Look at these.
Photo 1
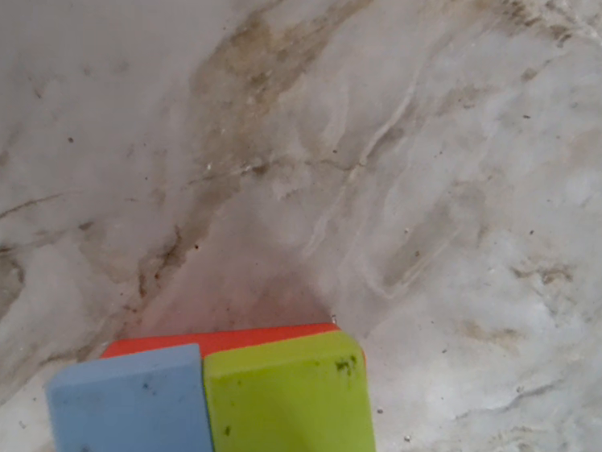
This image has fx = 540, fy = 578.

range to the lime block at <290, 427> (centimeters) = 10.0
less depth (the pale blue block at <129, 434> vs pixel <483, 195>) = pale blue block at <129, 434>
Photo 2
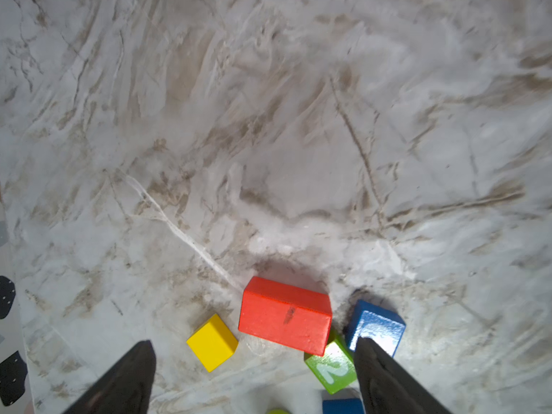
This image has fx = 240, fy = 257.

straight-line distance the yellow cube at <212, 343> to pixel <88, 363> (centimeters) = 15.0
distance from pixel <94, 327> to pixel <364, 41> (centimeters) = 32.2
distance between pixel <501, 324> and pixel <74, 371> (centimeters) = 37.1
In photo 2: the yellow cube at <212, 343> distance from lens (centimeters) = 18.7
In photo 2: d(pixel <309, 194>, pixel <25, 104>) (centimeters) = 27.7
